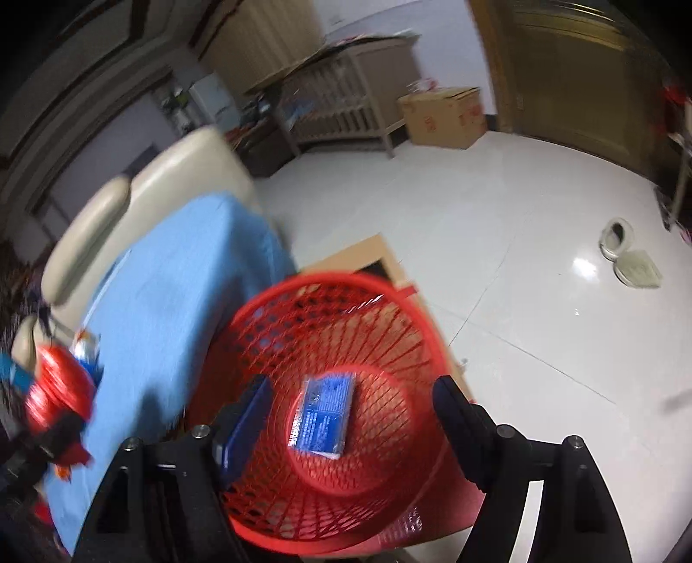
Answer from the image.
depth to the surface at column 264, row 88 ... 1721 mm
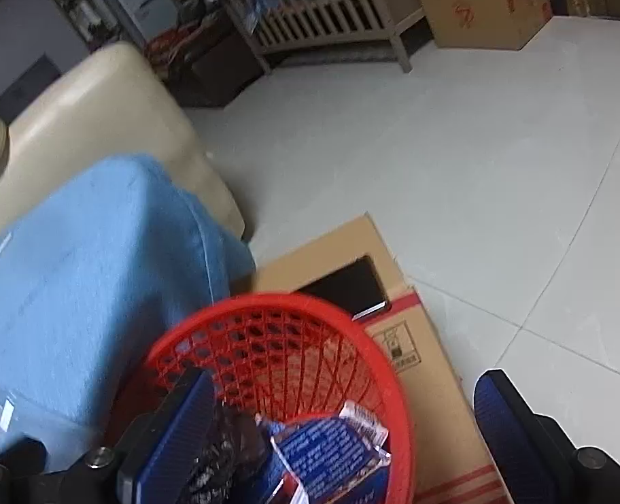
depth to the surface at column 15, row 98 ... 3487 mm
